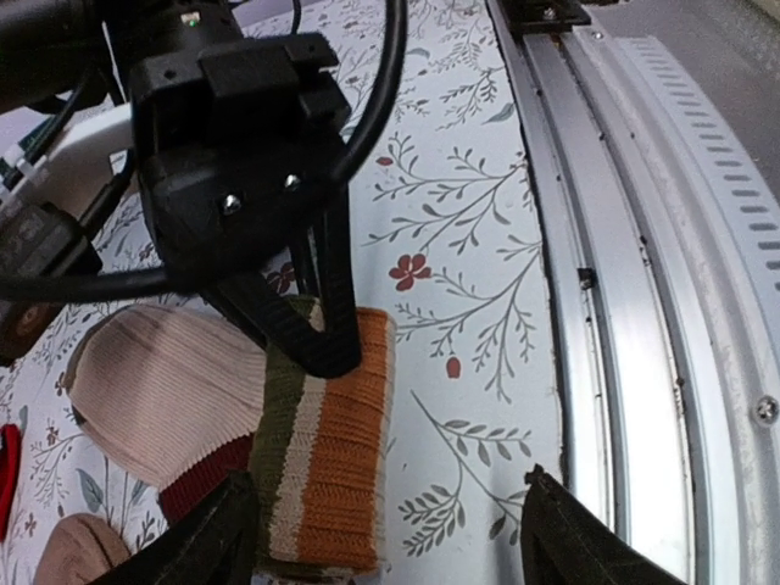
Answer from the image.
lateral delta fingertips to the floral cloth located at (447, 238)
I need it in metres. Answer: right: 0.026 m
From the camera, how far is the floral cloth? I need it in metres. Answer: 0.182 m
Up or down, and how much, to bring the fingers in line with the floral cloth in the wrist camera picture? I need it in metres. Answer: up: 0.028 m
